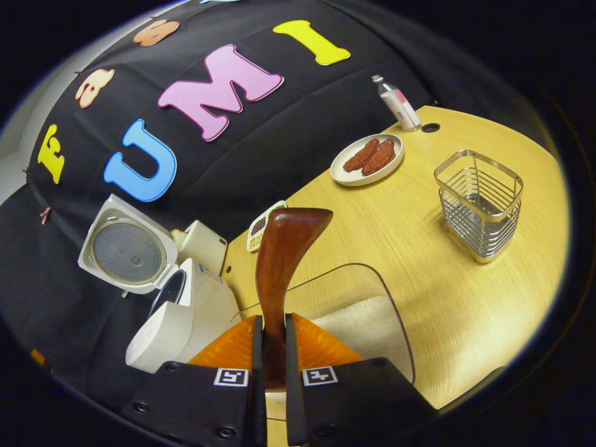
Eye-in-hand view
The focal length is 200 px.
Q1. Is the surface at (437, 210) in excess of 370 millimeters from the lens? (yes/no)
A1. No

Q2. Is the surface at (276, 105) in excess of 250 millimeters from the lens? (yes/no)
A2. Yes

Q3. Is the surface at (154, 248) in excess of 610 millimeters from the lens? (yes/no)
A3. No

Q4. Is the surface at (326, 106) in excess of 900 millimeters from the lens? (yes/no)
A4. No

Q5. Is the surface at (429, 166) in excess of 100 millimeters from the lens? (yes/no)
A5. Yes

